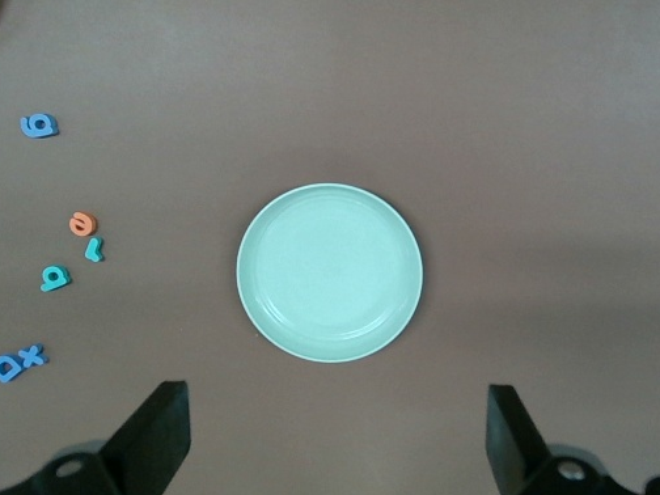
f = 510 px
Q1. How far ahead along the tool axis is the green plate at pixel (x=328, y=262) from the TCP?
A1. 39.2 cm

Q2. how far sideways is the green plate from the tool tip
A2. 3.9 cm to the left

